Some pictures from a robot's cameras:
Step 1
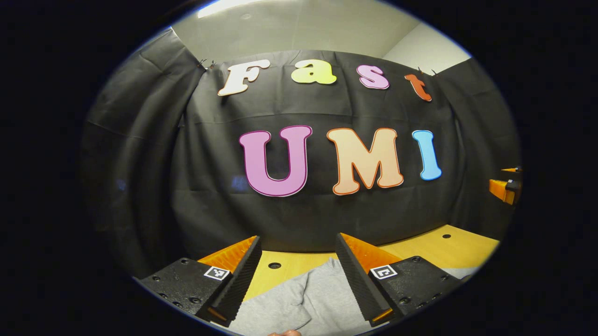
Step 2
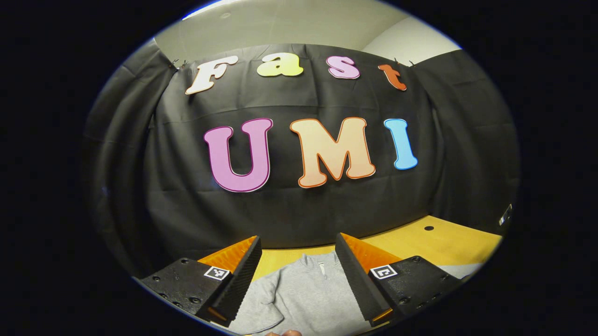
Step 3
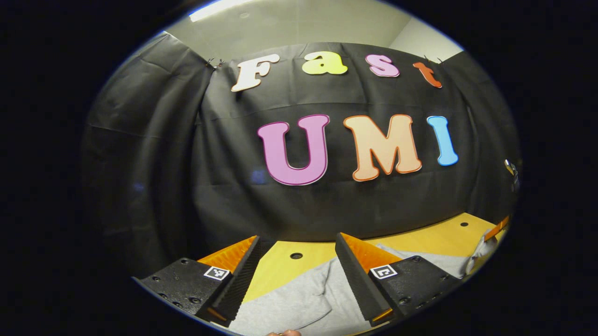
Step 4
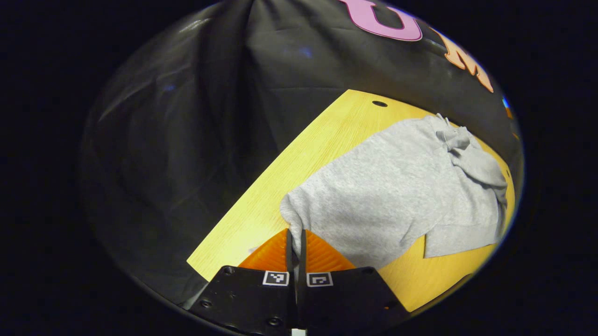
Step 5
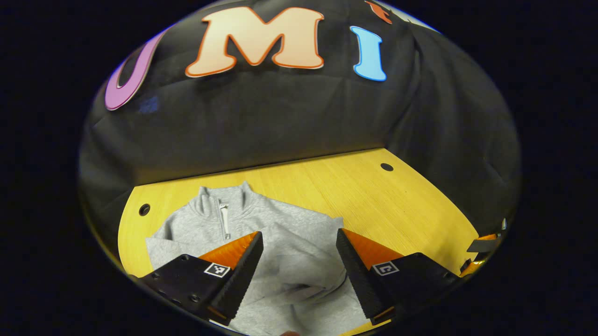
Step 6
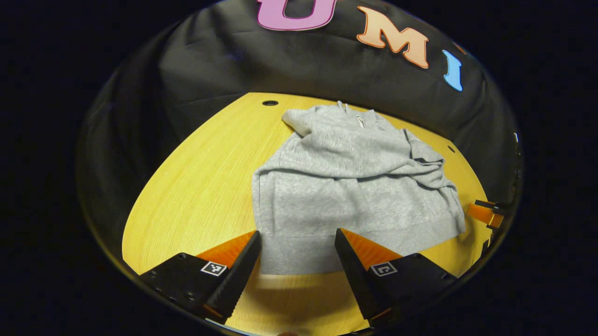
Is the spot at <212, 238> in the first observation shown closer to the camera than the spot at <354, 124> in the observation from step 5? Nope
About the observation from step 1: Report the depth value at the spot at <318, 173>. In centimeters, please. About 58.5 centimeters
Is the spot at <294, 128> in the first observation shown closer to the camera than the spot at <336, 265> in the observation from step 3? Nope
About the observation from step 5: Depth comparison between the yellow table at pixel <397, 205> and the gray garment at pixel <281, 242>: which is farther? The yellow table
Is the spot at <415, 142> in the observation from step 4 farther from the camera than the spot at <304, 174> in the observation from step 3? Nope
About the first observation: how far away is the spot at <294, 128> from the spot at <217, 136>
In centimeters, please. About 37.0 centimeters
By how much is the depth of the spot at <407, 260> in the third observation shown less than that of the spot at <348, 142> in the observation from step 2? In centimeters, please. 51.8 centimeters
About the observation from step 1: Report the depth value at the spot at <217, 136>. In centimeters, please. About 61.6 centimeters
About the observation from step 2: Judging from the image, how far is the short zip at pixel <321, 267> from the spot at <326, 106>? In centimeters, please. About 74.0 centimeters
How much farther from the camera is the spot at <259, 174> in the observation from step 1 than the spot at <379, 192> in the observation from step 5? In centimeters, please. 20.9 centimeters
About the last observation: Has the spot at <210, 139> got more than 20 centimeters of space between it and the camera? Yep
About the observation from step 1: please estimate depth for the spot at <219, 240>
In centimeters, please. About 58.2 centimeters
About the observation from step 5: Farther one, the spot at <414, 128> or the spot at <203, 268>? The spot at <414, 128>
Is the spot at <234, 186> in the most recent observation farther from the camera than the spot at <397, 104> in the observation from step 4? Nope
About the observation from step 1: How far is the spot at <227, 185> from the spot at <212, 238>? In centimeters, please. About 32.0 centimeters
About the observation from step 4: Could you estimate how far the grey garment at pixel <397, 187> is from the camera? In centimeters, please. About 17.3 centimeters
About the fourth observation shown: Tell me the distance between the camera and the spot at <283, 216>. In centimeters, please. About 15.3 centimeters
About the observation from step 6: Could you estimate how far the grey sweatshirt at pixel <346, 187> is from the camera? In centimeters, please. About 19.9 centimeters
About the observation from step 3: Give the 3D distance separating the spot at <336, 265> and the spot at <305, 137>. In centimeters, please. About 57.9 centimeters
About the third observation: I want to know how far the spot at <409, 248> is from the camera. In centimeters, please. About 39.2 centimeters
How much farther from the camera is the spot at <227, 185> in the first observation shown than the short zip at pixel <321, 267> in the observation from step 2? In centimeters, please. 18.3 centimeters
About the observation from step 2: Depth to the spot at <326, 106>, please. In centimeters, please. About 59.6 centimeters
